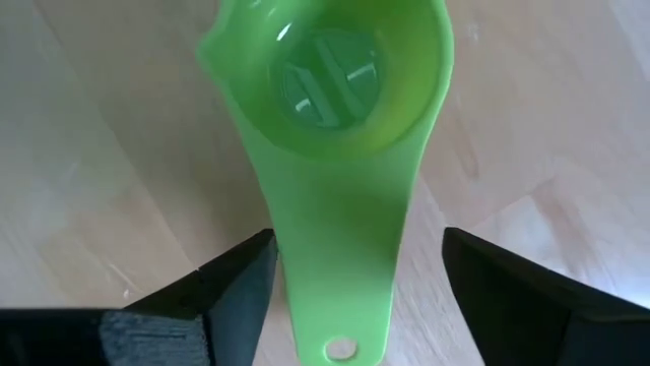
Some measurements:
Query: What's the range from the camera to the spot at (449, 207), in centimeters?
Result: About 12.4 centimeters.
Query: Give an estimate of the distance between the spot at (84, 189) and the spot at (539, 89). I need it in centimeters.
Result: About 17.4 centimeters.
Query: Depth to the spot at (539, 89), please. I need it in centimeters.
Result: About 12.3 centimeters.
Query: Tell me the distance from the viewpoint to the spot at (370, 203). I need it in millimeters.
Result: About 96 millimeters.
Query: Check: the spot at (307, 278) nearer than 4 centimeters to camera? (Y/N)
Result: N.
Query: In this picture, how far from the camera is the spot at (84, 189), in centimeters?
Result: About 12.0 centimeters.
